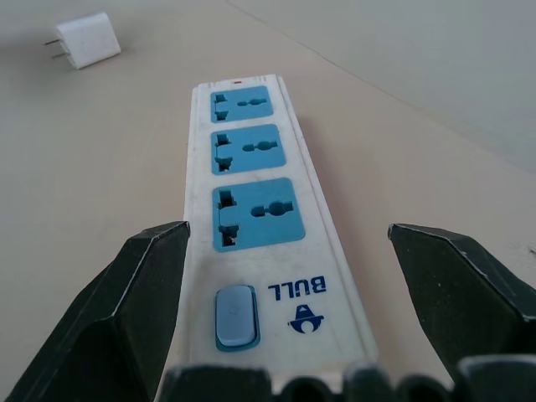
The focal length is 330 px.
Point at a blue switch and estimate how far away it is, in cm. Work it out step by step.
Location: (235, 316)
Opposite edges: (235, 285), (238, 350)
Size in pixels = sqrt((238 - 235)**2 + (350 - 285)**2) = 65 px
Actual size ~ 1.9 cm
Distance from the camera = focal length * actual size / size in pixels = 330 * 1.9 / 65 = 9.6 cm
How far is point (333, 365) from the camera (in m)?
0.086
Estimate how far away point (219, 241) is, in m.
0.117
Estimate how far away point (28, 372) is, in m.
0.053
